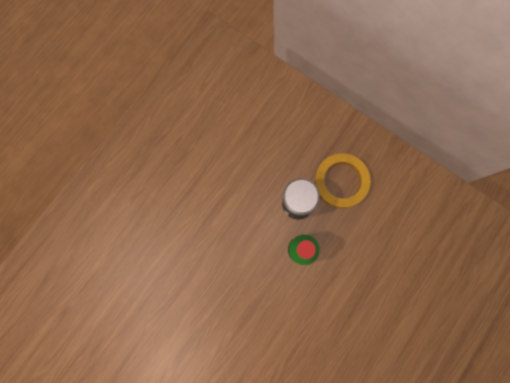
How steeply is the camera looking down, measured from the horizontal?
About 81°
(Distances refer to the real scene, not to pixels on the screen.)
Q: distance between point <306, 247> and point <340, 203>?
About 16.7 centimetres
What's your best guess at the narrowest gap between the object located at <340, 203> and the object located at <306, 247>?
About 8.0 centimetres
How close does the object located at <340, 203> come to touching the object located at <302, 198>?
About 1.3 centimetres
